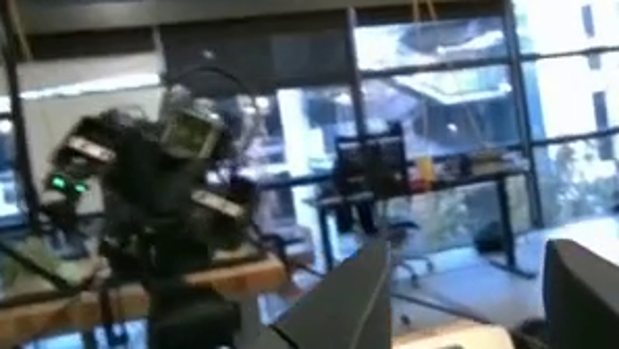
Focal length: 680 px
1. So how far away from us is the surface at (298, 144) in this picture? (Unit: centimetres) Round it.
about 450 centimetres
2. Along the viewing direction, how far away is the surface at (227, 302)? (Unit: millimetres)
about 774 millimetres
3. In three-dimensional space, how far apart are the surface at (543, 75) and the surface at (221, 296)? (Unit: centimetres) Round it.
about 420 centimetres
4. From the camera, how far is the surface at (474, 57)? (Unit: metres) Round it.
about 4.56 metres
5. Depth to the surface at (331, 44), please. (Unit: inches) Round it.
about 179 inches
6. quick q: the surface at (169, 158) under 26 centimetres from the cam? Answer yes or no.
no
